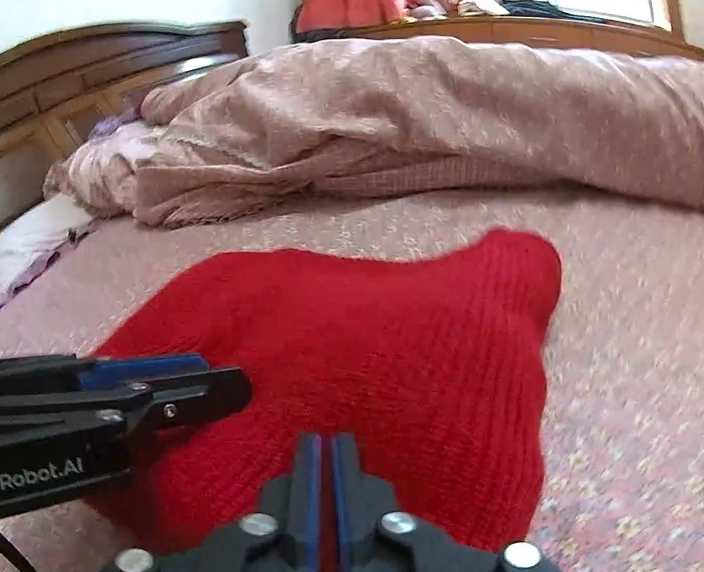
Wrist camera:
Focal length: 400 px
depth order the spot at (x=180, y=122) vs the spot at (x=521, y=427) - farther	The spot at (x=180, y=122).
the spot at (x=501, y=517) / the spot at (x=547, y=347) distance	15.5 centimetres.
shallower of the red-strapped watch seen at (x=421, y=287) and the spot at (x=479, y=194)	Not in the image.
the dark wooden headboard seen at (x=102, y=63) depth (from camera)	111.0 centimetres.
